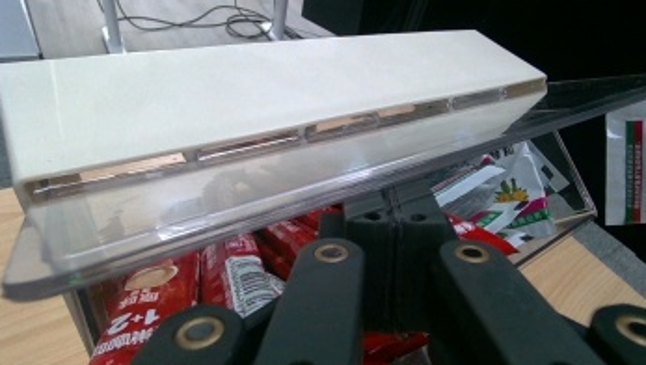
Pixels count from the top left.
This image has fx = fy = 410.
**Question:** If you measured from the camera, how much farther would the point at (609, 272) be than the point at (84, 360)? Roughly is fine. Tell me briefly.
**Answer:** Estimated 18 cm.

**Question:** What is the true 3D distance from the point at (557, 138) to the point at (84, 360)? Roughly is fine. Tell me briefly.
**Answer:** Close to 37 cm.

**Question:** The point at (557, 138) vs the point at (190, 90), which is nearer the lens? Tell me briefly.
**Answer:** The point at (190, 90).

